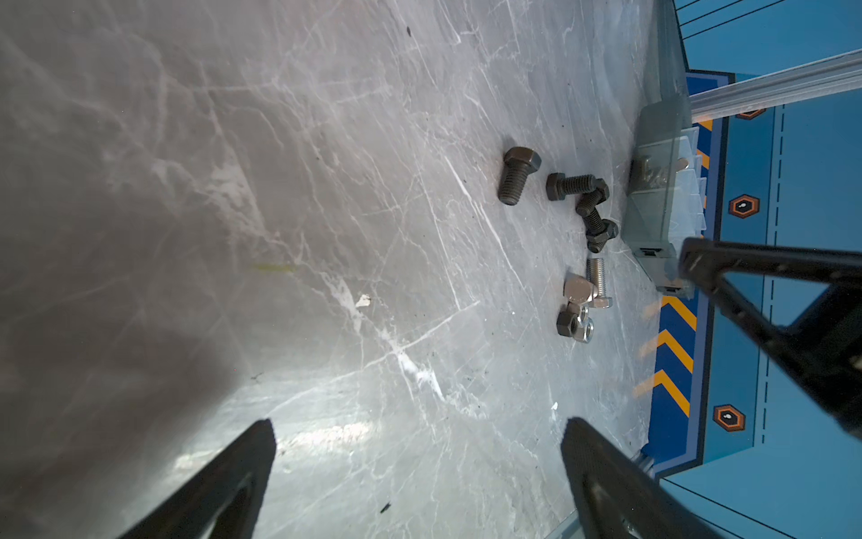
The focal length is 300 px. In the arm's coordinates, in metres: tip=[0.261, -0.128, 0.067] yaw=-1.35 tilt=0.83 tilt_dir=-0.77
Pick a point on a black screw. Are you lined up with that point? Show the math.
Black screw: at (522, 160)
Where the gripper would land if lowered straight down: (332, 381)
Gap right in the picture ≈ 0.126 m
Gap up in the picture ≈ 0.111 m
Picture right, in the arm's axes = (cos(yaw), sin(yaw)) = (cos(-1.35), sin(-1.35)) = (0.219, -0.976)
Picture up, in the arm's axes = (-sin(yaw), cos(yaw)) = (0.976, 0.219)
Move = gap right × picture right + gap up × picture up = 0.126 × (0.219, -0.976) + 0.111 × (0.976, 0.219) = (0.136, -0.099) m
Target = tip + move = (0.261, -0.128) + (0.136, -0.099) = (0.397, -0.227) m
Length of the move = √(0.136² + (-0.099)²) = 0.168 m
Lined up (within 0.02 m)? 0.168 ≥ 0.02, so no
